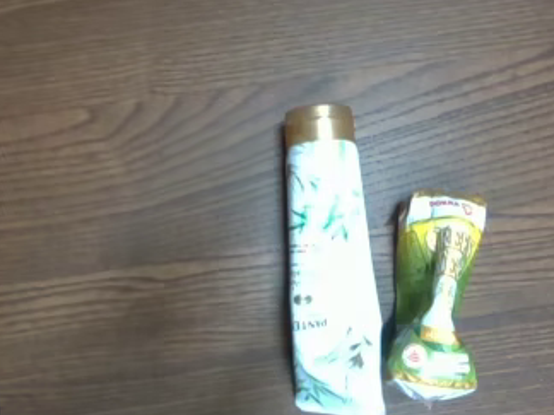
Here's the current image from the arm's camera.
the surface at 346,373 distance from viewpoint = 348 mm
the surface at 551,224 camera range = 409 mm
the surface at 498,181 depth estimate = 411 mm
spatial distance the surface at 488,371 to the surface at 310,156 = 199 mm
